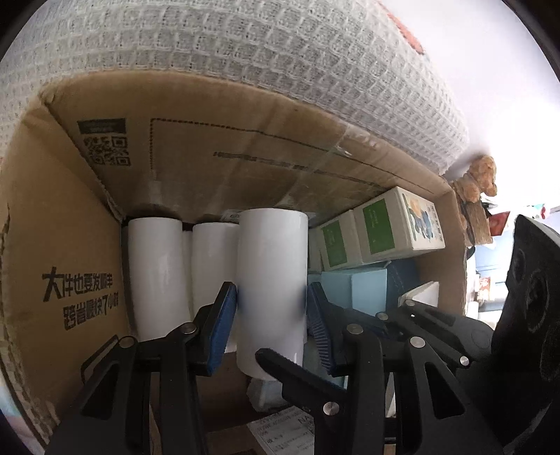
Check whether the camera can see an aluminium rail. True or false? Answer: False
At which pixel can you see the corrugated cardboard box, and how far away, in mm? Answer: (x=210, y=147), 83 millimeters
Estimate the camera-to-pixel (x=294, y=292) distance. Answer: 112 millimeters
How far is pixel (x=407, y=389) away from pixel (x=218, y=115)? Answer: 117 millimeters
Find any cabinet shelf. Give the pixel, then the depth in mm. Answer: Cabinet shelf not found
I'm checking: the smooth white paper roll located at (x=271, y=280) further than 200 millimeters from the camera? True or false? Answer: False
